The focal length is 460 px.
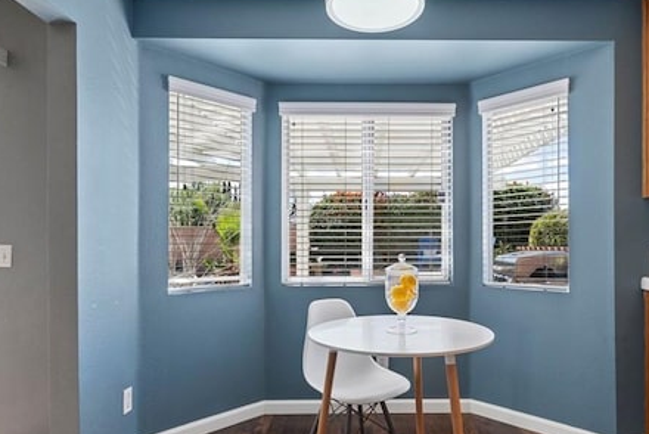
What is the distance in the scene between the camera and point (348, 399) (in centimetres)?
212

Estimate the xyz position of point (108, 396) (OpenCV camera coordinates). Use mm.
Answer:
(-1077, 904, 2338)

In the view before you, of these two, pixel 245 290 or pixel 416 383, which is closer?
pixel 416 383

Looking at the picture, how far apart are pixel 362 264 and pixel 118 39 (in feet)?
6.49

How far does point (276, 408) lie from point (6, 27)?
2.78 m

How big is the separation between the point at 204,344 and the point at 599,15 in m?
3.06

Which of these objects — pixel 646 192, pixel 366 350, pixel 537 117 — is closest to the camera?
pixel 366 350

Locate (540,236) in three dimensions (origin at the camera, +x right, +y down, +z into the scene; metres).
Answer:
(1.39, 0.13, 2.85)

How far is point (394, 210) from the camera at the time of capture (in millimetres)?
3284

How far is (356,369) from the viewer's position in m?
2.49

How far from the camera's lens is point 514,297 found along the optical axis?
2.93 metres

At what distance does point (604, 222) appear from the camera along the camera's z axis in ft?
8.35

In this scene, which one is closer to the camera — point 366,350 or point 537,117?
point 366,350

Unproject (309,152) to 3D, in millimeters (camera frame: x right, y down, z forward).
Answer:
(-99, -450, 3327)

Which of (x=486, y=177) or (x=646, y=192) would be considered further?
(x=486, y=177)

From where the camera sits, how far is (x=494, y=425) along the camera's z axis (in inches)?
112

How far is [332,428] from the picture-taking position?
2834 millimetres

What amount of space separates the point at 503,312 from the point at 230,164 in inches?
82.2

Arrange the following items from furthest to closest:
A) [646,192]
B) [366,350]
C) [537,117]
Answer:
[537,117], [646,192], [366,350]

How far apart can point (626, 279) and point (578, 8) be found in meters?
1.57

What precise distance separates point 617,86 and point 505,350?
1.75 m

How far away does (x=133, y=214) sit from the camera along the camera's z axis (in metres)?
2.67

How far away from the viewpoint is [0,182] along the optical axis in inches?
106
